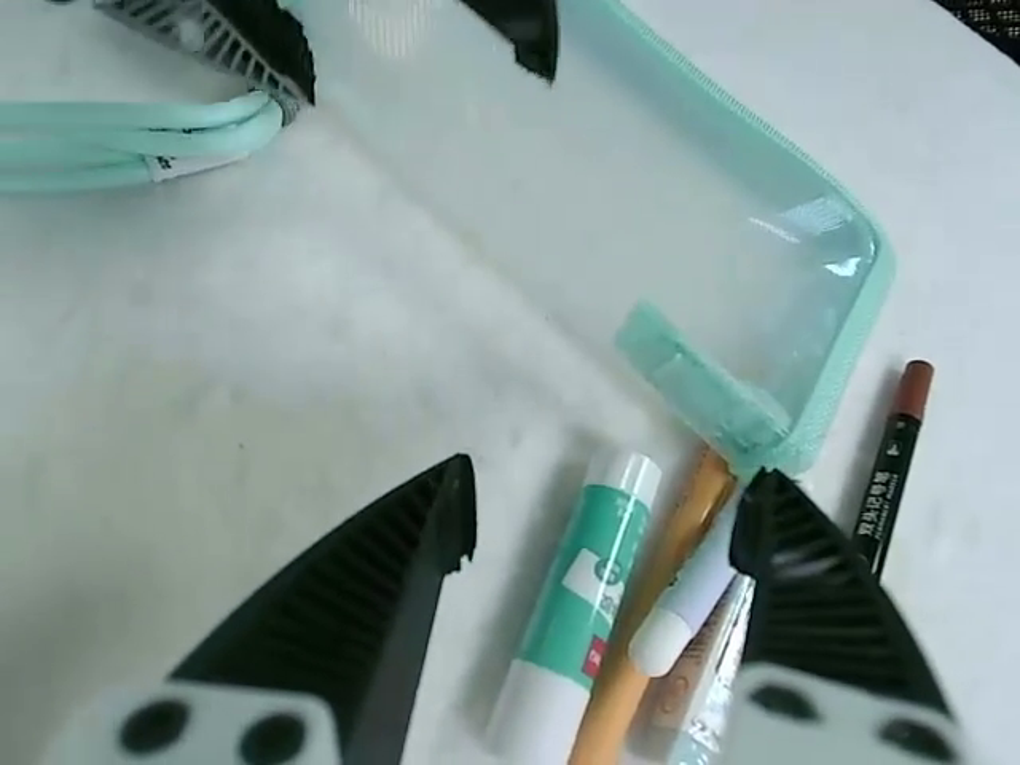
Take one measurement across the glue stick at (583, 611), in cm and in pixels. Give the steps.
Real size: about 1.9 cm
Endpoints: (538, 596), (612, 622)
Size in pixels = sqrt((612 - 538)^2 + (622 - 596)^2) = 78 px
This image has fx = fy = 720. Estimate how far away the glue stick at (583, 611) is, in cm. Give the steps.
Depth = focal length * real size / size in pixels = 720 * 1.9 / 78 = 17.5 cm
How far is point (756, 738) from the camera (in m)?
0.072
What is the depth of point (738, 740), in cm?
7.1
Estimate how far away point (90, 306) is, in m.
0.185
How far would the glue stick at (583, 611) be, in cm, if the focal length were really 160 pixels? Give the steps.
Depth = focal length * real size / size in pixels = 160 * 1.9 / 78 = 3.9 cm
